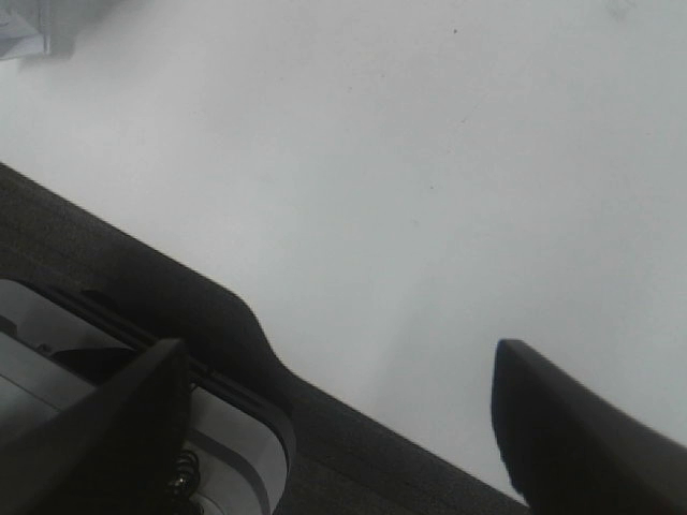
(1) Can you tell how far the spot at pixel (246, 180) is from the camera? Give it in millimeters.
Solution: 334
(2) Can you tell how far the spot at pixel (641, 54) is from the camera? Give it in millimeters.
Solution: 341
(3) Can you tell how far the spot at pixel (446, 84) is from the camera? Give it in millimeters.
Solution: 340
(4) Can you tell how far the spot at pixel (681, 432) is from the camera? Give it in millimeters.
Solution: 311
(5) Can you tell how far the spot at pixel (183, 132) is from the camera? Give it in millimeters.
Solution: 338
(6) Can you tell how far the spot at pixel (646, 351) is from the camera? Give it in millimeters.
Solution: 316
